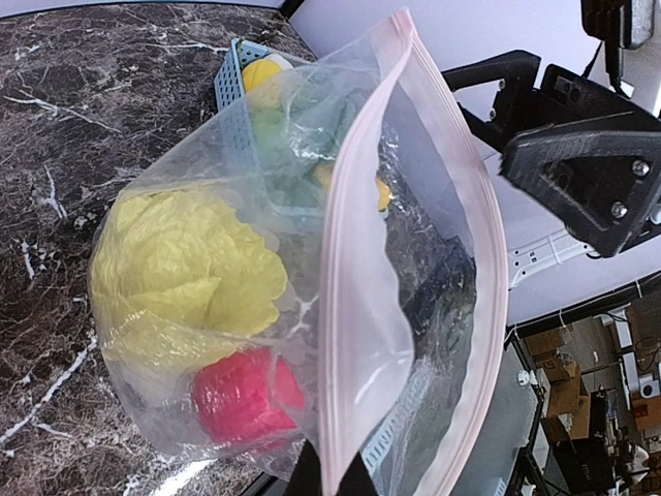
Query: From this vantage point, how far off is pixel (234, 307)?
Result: 14.6 cm
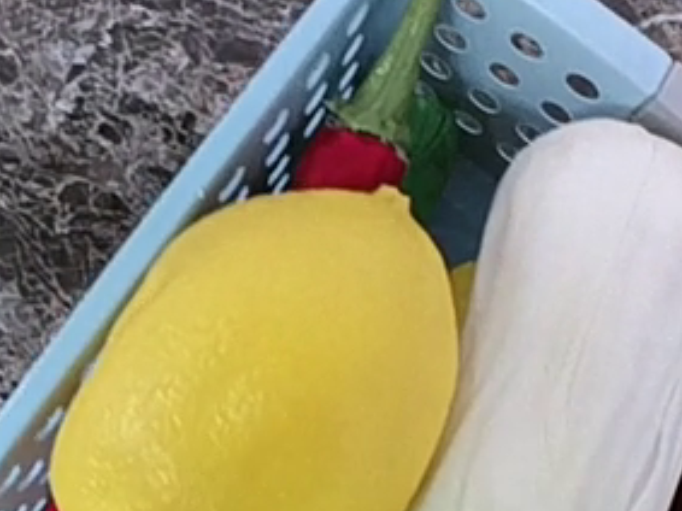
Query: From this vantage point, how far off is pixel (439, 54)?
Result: 19.8 cm
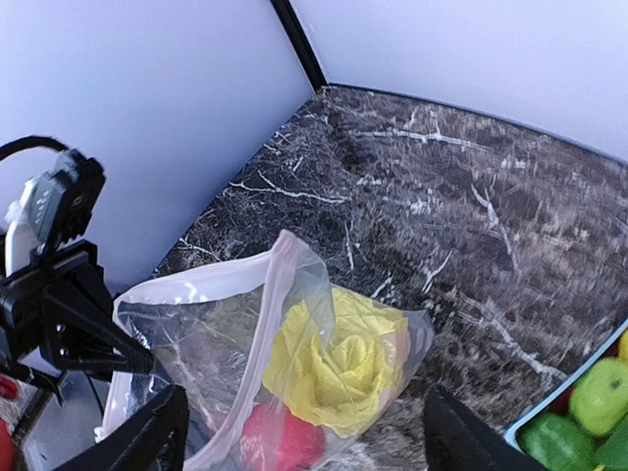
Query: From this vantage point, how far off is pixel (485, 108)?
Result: 55.1 cm
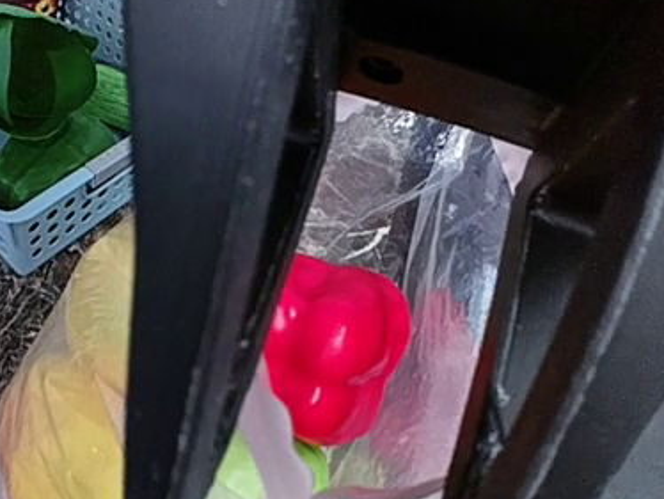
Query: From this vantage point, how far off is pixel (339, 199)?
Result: 50.5 cm
